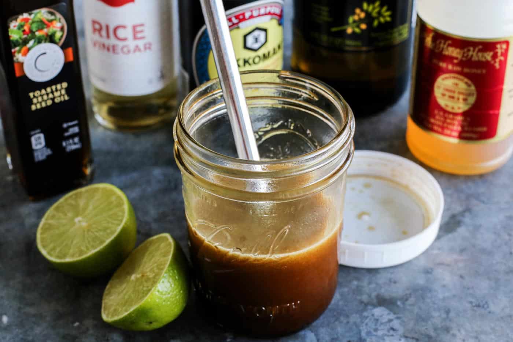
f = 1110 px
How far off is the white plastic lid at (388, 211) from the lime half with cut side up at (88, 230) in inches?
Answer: 6.9
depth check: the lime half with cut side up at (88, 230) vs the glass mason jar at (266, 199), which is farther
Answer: lime half with cut side up
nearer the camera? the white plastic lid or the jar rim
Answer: jar rim
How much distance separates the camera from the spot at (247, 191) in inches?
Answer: 20.1
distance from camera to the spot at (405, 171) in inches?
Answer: 26.2
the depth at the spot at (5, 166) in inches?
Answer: 27.3
